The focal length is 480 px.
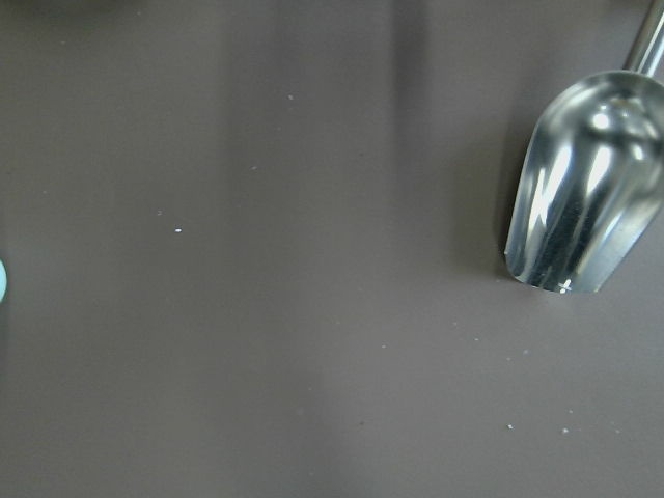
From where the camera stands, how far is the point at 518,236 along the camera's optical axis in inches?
12.44

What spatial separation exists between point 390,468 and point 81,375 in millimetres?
233

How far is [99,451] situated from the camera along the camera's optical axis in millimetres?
348

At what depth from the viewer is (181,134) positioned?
13.57 inches

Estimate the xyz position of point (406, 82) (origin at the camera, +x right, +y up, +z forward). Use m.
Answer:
(0.052, 0.118, 0.342)

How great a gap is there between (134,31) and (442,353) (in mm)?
320

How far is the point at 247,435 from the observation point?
0.34 metres

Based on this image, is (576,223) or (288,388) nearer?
(576,223)

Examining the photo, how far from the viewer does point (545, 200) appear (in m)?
0.32

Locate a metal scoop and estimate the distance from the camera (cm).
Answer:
(587, 186), 31.7 cm

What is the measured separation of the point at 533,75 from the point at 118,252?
32.3 cm

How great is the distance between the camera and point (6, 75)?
1.134ft

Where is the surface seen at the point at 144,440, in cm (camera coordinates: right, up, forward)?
(-13.7, -14.0, 34.7)

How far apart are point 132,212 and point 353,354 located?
18.9 centimetres

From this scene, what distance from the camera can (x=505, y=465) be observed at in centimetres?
34.3

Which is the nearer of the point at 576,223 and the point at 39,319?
the point at 576,223

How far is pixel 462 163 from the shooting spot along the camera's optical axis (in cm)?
34.2
